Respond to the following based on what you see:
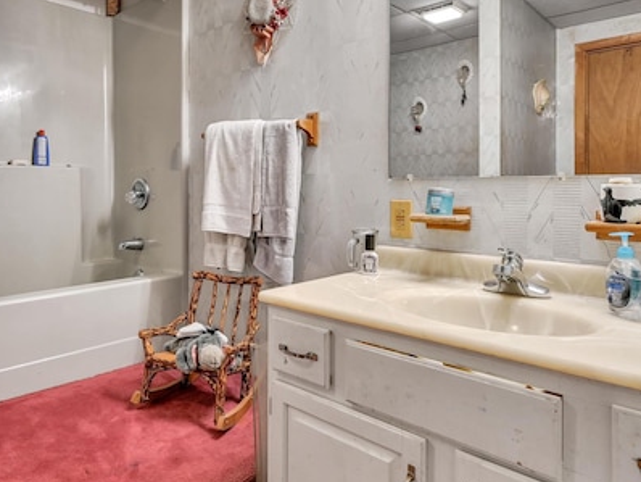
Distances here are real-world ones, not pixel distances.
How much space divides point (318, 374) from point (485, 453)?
38 cm

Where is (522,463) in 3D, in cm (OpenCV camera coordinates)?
(33, 37, 88)

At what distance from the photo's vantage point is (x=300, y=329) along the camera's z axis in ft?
3.90

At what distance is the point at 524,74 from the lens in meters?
1.40

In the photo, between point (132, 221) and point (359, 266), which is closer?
point (359, 266)

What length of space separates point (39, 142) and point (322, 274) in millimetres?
1775

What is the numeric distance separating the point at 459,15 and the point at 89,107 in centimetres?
229

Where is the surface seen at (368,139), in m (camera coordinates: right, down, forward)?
(0.16, -0.37, 1.76)

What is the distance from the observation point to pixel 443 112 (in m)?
1.57

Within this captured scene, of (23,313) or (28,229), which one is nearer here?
(23,313)

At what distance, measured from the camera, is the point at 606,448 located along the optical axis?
0.82 metres

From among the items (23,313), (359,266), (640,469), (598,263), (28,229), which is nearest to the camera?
(640,469)

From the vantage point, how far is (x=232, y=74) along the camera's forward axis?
2.19m

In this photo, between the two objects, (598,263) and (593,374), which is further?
(598,263)

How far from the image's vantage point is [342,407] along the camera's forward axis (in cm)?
113

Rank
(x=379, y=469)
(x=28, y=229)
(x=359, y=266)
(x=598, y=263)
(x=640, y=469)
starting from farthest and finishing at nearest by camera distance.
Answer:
(x=28, y=229) > (x=359, y=266) > (x=598, y=263) > (x=379, y=469) > (x=640, y=469)

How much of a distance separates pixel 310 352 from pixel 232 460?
0.64 metres

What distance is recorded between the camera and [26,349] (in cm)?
197

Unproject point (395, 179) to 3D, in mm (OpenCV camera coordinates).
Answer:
(250, -216, 1703)

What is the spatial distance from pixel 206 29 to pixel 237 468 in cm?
194

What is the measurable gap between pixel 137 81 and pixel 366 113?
1634 millimetres

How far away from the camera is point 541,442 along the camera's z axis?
2.82 feet

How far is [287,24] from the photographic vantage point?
1.95 metres
